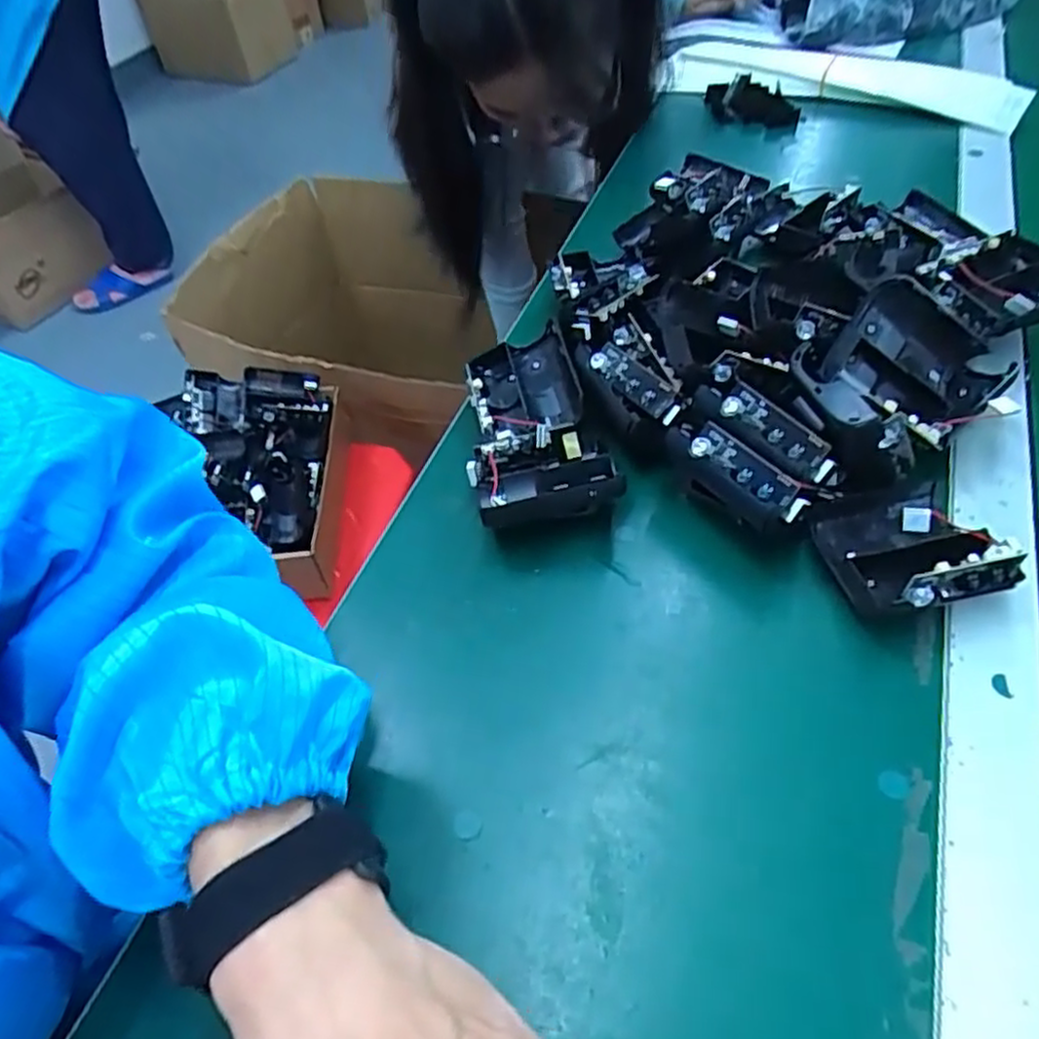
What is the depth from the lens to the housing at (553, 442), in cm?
44.1
